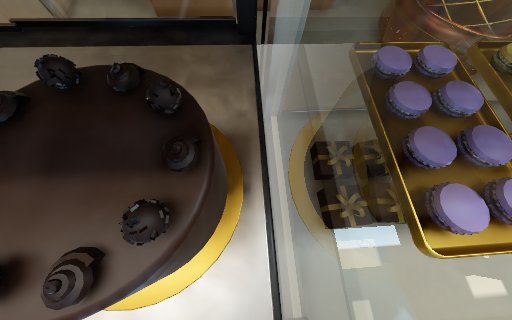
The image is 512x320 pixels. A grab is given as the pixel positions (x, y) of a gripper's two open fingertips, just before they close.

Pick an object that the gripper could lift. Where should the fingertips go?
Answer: [[111, 65], [144, 92]]

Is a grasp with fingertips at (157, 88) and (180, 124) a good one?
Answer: Yes

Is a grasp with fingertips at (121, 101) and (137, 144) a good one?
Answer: No

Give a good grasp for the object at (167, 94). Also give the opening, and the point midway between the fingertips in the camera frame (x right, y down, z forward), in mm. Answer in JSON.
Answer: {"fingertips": [[149, 124], [186, 85]], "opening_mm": 46, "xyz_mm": [-70, -45, 147]}

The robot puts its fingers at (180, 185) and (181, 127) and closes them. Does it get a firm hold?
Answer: Yes

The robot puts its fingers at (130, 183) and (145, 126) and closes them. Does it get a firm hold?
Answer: No

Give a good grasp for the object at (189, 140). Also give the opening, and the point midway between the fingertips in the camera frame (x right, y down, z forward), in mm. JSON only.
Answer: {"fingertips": [[148, 154], [214, 154]], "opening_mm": 47, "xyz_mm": [-54, -4, 132]}

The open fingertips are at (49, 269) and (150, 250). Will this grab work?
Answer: No

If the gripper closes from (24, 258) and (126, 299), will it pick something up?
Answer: Yes

